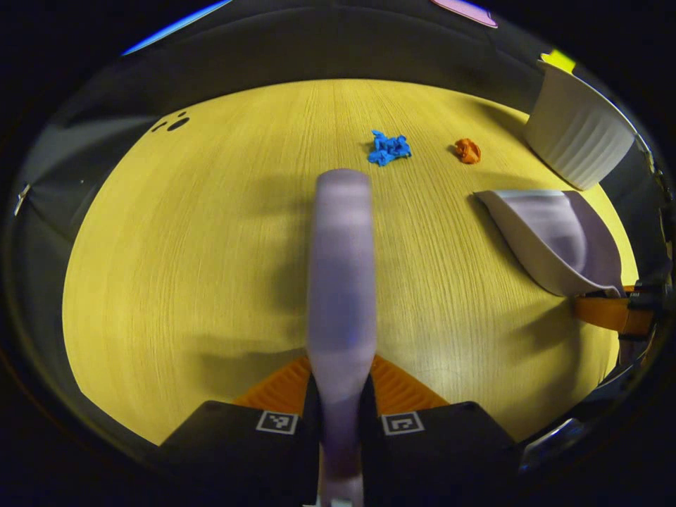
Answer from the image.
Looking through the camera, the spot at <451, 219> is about 7 in away.
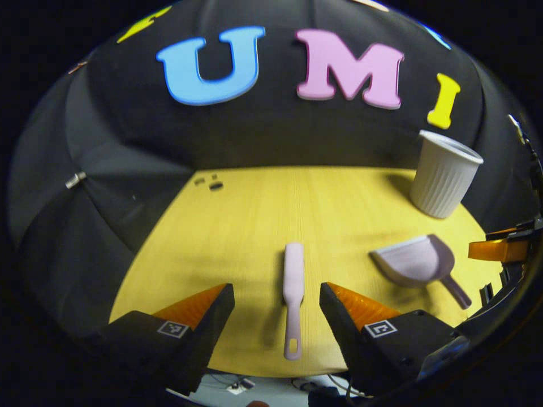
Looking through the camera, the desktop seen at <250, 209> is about 22 in away.
